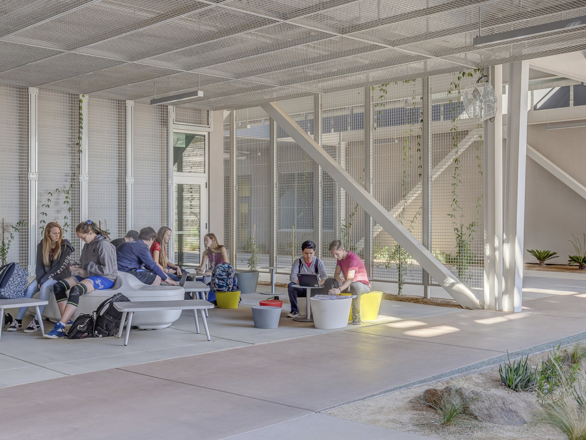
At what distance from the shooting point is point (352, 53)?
28.6 feet

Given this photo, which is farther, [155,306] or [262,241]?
[262,241]

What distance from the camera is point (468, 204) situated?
10.00 meters

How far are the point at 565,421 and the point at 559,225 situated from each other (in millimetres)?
14801

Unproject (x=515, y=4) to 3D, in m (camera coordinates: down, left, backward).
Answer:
(-2.16, -2.23, -6.83)

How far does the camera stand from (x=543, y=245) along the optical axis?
1793 centimetres

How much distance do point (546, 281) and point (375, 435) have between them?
1127 cm

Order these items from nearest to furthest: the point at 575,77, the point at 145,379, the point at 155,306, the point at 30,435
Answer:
the point at 30,435, the point at 145,379, the point at 155,306, the point at 575,77

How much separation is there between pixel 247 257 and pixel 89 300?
21.1ft

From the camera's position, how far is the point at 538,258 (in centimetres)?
1688

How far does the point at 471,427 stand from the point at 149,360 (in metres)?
3.18

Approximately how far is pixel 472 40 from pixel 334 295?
3.34 meters

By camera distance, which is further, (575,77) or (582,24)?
(575,77)

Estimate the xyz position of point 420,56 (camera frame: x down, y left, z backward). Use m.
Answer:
(-2.08, -1.62, -8.70)

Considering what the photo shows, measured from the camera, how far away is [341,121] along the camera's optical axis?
12.2 metres

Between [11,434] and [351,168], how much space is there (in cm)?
837

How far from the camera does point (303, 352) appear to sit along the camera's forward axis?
6713 millimetres

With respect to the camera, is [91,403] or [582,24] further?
[582,24]

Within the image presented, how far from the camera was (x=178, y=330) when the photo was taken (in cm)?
811

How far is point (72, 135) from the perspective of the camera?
12.0 metres

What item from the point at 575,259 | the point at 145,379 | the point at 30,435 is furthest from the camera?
the point at 575,259

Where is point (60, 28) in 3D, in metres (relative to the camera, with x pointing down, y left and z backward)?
(-2.14, 2.59, -7.83)

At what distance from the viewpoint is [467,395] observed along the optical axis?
14.9ft
